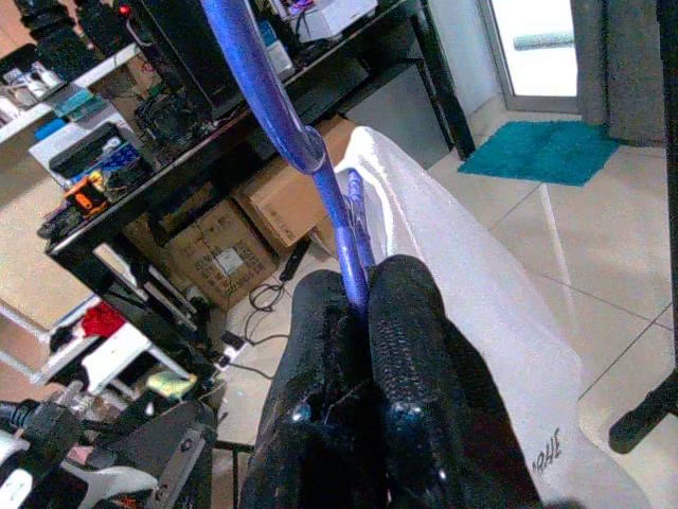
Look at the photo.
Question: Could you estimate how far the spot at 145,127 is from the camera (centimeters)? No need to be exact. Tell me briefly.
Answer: The estimated depth of the spot at 145,127 from the camera is 140cm.

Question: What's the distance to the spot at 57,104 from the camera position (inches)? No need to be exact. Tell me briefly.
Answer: Measured from the camera, the spot at 57,104 is 60in away.

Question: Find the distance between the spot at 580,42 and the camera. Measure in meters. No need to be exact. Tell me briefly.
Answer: Measured from the camera, the spot at 580,42 is 1.19m away.

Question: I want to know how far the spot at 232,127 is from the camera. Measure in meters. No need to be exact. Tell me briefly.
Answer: Measured from the camera, the spot at 232,127 is 1.25m away.

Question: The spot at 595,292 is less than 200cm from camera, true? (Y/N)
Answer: Y

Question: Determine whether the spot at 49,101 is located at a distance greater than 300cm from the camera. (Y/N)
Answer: N

